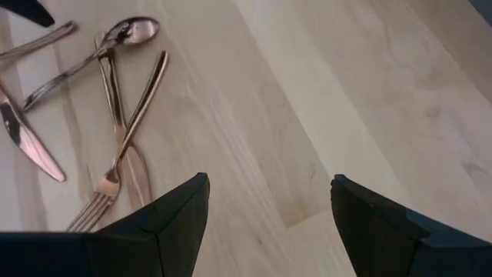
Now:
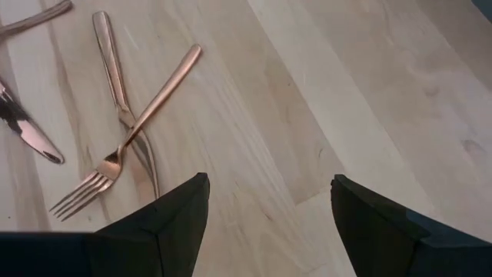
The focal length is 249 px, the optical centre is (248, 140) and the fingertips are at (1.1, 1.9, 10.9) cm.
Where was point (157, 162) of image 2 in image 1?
[152, 181]
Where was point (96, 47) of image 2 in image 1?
[97, 64]
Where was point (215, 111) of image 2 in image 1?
[209, 132]
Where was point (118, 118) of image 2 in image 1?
[116, 137]
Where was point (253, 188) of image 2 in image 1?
[244, 210]
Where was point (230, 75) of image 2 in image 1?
[225, 96]
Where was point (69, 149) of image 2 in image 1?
[70, 166]
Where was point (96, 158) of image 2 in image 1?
[95, 178]
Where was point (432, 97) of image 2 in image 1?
[433, 118]
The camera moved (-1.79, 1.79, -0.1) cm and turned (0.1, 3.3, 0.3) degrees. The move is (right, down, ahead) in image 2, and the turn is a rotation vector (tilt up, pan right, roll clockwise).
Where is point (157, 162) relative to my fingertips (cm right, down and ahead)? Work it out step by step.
Same point in image 1: (152, 181)
Lens distortion: small
Without the rotation = (152, 181) rotated by (-0.1, -3.3, -0.3) degrees = (135, 183)
Parallax in x = 135 − 157 = -22 px
Pixels from centre = 135 − 248 = -113 px
Depth = (focal length × move right − pixels from centre × move ahead) ÷ parallax = (249 × (-1.79) − (-113) × (-0.1)) ÷ (-22) = (-445.71 − 11.3) ÷ (-22) = -457.01 ÷ (-22) = 20.8 cm
Right of the camera = (x − centre x) × depth ÷ focal length = (157 − 248) × 20.8 ÷ 249 = -7.6 cm
Down from the camera = (y − centre y) × depth ÷ focal length = (162 − 140) × 20.8 ÷ 249 = 1.8 cm
Offset = (right, down, depth) − fingertips = (-7.6, 1.8, 20.8) − (1.1, 1.9, 10.9) = (-8.7, -0.1, 9.9) cm
Would closing now pinch that exact spot? no
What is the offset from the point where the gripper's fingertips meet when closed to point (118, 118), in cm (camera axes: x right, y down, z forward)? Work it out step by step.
Same point in image 1: (116, 137)
Lens distortion: small
Without the rotation = (116, 137) rotated by (-0.1, -3.3, -0.3) degrees = (97, 138)
Parallax in x = 97 − 118 = -21 px
Pixels from centre = 97 − 248 = -151 px
Depth = (focal length × move right − pixels from centre × move ahead) ÷ parallax = (249 × (-1.79) − (-151) × (-0.1)) ÷ (-21) = (-445.71 − 15.1) ÷ (-21) = -460.81 ÷ (-21) = 21.9 cm
Right of the camera = (x − centre x) × depth ÷ focal length = (118 − 248) × 21.9 ÷ 249 = -11.4 cm
Down from the camera = (y − centre y) × depth ÷ focal length = (118 − 140) × 21.9 ÷ 249 = -1.9 cm
Offset = (right, down, depth) − fingertips = (-11.4, -1.9, 21.9) − (1.1, 1.9, 10.9) = (-12.5, -3.8, 11.0) cm
Would closing now pinch that exact spot? no
